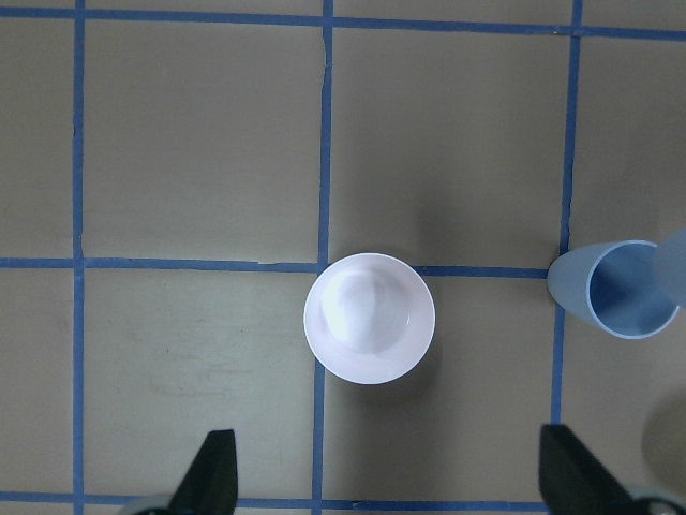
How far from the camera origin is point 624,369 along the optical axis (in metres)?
0.50

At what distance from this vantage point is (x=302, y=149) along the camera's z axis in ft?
1.59

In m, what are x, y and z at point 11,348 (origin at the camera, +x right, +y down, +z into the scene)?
(-0.331, 0.088, 0.490)

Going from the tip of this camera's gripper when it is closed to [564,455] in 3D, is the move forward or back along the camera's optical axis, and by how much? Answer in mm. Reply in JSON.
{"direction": "back", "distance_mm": 32}

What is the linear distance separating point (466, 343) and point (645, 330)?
157 mm

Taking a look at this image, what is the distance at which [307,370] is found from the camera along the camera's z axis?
19.55 inches

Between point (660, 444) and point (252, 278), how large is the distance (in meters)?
0.45

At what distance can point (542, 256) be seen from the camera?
1.626 ft

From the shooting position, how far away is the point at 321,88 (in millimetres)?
483

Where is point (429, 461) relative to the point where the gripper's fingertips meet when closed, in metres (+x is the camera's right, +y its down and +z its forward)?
(0.072, 0.147, 0.343)

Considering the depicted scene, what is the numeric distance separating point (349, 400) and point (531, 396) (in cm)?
18.3

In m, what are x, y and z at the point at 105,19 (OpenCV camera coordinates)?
(-0.231, -0.230, 0.476)

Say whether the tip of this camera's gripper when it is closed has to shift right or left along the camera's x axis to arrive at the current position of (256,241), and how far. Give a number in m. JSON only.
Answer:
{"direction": "left", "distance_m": 0.100}

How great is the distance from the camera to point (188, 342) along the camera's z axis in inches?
19.41

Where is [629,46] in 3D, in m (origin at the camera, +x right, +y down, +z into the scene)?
(0.279, -0.209, 0.486)

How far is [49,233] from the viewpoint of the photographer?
1.592ft

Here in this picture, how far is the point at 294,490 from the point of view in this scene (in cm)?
50.2

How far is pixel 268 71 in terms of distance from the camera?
48.2cm

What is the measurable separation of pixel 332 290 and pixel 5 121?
35.6 cm

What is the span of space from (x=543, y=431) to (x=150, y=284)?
0.43 m

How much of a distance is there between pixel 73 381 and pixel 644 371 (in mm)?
574

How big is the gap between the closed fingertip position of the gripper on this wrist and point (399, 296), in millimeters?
328
